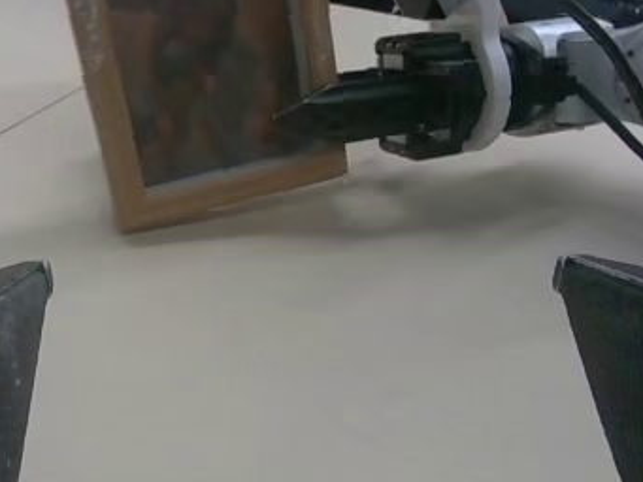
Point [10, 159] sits 0.40 meters from the camera.
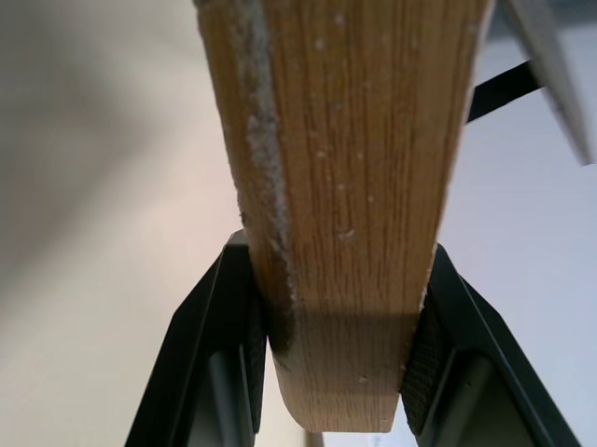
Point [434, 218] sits 0.06 meters from the camera.
